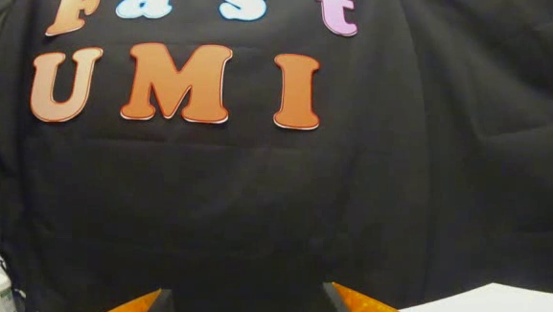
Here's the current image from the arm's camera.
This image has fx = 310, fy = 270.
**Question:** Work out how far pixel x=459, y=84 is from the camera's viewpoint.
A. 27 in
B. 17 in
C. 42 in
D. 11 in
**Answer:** C. 42 in

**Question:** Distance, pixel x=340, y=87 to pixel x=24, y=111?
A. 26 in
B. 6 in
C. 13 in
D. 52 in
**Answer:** D. 52 in

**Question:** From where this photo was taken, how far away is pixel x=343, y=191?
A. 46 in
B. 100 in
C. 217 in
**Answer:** A. 46 in

